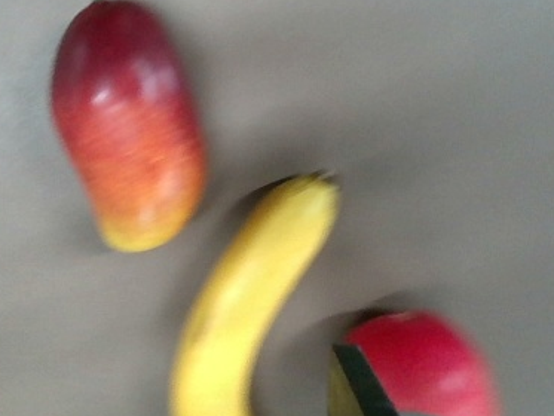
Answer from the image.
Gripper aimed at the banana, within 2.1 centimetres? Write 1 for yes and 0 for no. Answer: 0
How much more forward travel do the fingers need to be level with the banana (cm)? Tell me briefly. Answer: Still 12.6 centimetres.
